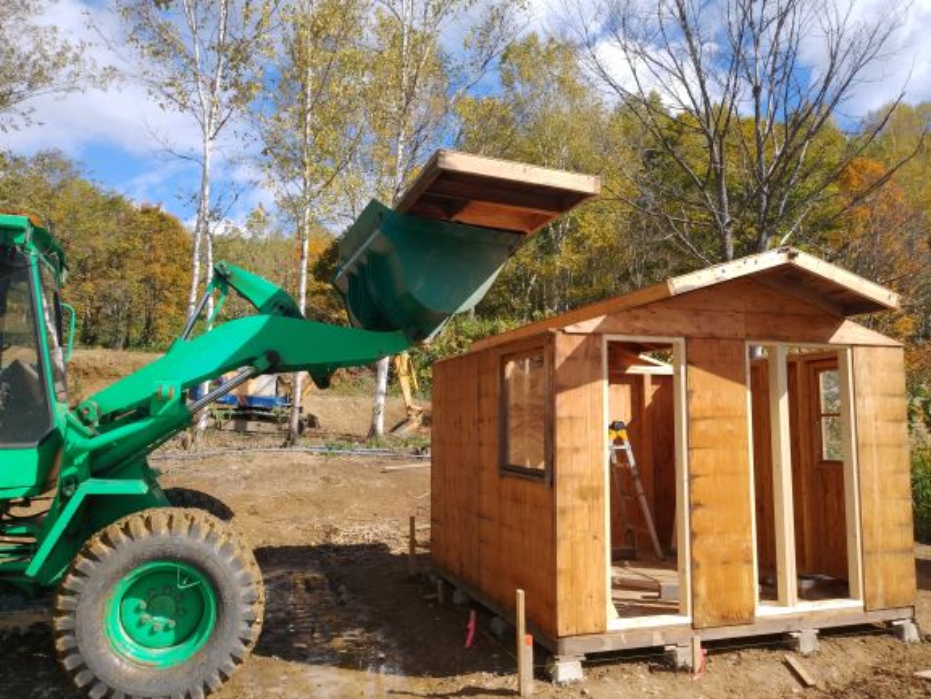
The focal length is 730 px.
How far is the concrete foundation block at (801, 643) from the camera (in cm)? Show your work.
Endpoints: (789, 641), (818, 641)
Actual span ≈ 23.4 cm
Apparent span = 818 - 789 = 29 px
Depth = focal length · actual span / apparent span = 730 · 23.4 / 29 = 589.0 cm
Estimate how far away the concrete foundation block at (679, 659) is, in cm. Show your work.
Endpoints: (663, 658), (692, 658)
Actual span ≈ 21.4 cm
Apparent span = 692 - 663 = 29 px
Depth = focal length · actual span / apparent span = 730 · 21.4 / 29 = 538.7 cm
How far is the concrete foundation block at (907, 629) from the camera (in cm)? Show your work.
Endpoints: (890, 626), (918, 626)
Actual span ≈ 23.6 cm
Apparent span = 918 - 890 = 28 px
Depth = focal length · actual span / apparent span = 730 · 23.6 / 28 = 615.3 cm
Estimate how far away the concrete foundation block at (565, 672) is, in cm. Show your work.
Endpoints: (547, 670), (583, 670)
Actual span ≈ 25.6 cm
Apparent span = 583 - 547 = 36 px
Depth = focal length · actual span / apparent span = 730 · 25.6 / 36 = 519.1 cm
